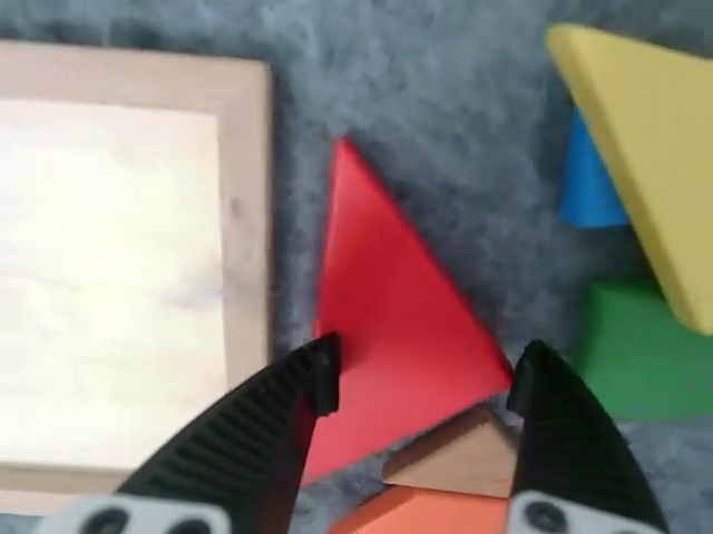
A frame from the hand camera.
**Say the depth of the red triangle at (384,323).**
117 mm

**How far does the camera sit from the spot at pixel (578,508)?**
72 mm

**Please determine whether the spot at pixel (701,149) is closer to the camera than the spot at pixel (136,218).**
Yes

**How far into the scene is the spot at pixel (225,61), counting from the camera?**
94 mm

